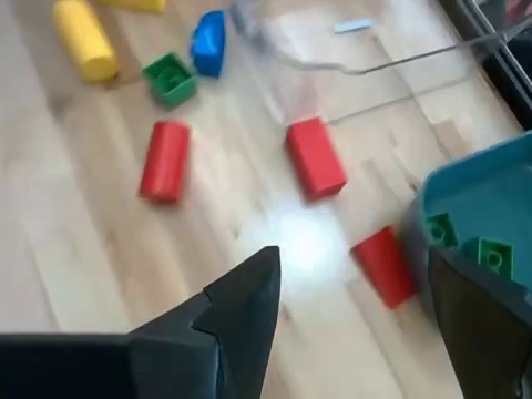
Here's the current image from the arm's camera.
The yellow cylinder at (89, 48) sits 29.9 cm from the gripper's fingertips.
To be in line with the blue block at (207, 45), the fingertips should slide 10.4 cm left.
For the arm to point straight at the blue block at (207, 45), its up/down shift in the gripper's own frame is 7.0 cm up.
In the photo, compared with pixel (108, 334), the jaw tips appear higher.
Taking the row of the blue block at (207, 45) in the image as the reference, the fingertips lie below it.
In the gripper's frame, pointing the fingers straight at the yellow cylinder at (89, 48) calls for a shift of 19.6 cm left and 6.8 cm up.
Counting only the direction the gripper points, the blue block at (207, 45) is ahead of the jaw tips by 23.1 cm.
